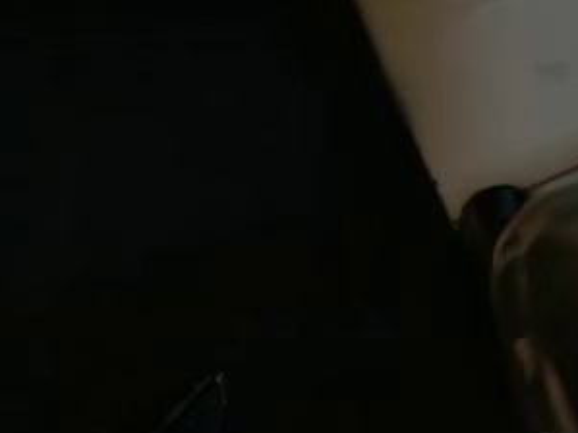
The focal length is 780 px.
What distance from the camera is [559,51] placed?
1.871ft

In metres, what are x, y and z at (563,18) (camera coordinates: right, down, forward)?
(0.202, -0.147, 0.567)

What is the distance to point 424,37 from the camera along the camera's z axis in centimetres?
58.4

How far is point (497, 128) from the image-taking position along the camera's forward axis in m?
0.583

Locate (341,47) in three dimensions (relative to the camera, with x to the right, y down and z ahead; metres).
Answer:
(0.038, -0.118, 0.561)

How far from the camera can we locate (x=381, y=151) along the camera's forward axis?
561mm

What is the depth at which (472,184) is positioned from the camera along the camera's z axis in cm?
58.9

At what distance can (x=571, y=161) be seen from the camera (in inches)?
22.75

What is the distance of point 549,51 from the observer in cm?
57.1

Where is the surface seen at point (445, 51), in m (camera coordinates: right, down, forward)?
(0.117, -0.123, 0.584)

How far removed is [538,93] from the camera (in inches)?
22.66

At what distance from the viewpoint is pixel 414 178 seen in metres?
0.559

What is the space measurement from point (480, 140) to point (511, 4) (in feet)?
0.328
